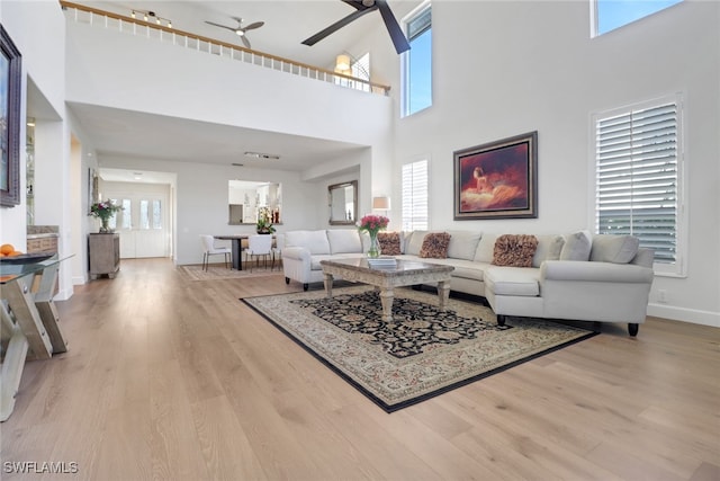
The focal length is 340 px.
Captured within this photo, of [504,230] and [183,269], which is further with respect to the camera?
[183,269]

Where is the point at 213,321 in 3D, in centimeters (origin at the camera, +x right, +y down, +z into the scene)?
(-145, 80, 334)

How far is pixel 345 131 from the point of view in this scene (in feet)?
21.0

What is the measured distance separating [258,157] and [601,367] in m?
7.33

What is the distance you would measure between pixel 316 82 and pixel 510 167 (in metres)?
3.63

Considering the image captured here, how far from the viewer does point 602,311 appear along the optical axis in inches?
114

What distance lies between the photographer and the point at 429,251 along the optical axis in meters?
5.19

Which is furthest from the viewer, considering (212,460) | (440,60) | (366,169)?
(366,169)

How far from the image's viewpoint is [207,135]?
596 centimetres

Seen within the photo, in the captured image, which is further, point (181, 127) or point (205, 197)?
point (205, 197)

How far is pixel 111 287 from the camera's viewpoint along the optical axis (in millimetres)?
5207

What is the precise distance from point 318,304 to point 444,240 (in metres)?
2.26

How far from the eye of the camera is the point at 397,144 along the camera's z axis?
6879 mm

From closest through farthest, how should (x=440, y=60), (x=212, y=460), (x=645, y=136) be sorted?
(x=212, y=460)
(x=645, y=136)
(x=440, y=60)

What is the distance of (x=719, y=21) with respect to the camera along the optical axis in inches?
119

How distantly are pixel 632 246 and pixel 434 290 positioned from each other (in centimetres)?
247

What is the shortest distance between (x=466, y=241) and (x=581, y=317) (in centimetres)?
218

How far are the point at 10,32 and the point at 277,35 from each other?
570cm

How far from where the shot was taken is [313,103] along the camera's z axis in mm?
6051

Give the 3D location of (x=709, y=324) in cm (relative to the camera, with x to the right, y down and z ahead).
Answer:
(322, 78, 312)

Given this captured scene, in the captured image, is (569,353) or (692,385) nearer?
(692,385)

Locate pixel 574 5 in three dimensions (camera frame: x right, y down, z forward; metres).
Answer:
(2.56, -2.81, 4.05)

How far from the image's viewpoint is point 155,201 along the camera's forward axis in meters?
10.8
